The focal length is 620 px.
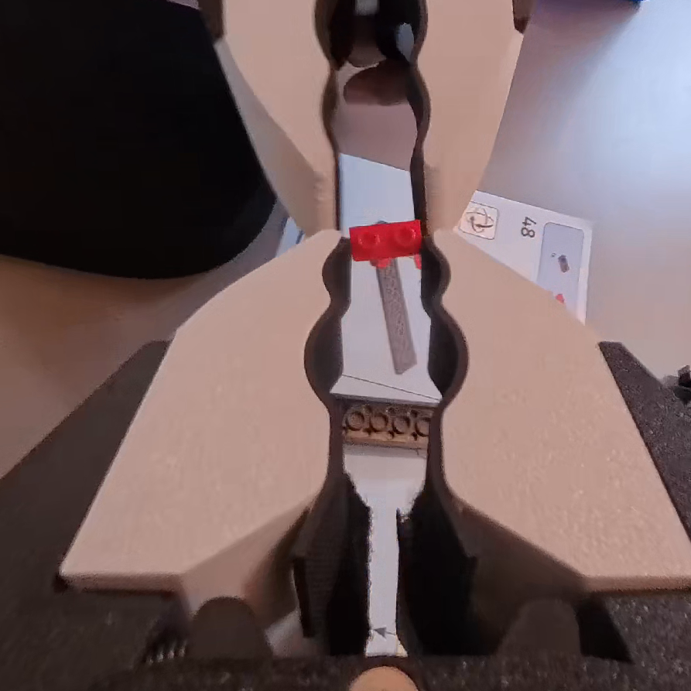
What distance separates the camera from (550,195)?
26.7 centimetres

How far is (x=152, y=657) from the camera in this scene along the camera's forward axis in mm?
65

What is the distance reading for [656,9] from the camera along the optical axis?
0.322 meters

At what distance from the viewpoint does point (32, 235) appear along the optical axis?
0.723 ft

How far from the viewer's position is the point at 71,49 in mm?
242

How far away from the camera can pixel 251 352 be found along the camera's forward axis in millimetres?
94

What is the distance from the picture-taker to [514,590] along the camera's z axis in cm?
7.1

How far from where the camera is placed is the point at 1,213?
0.713ft
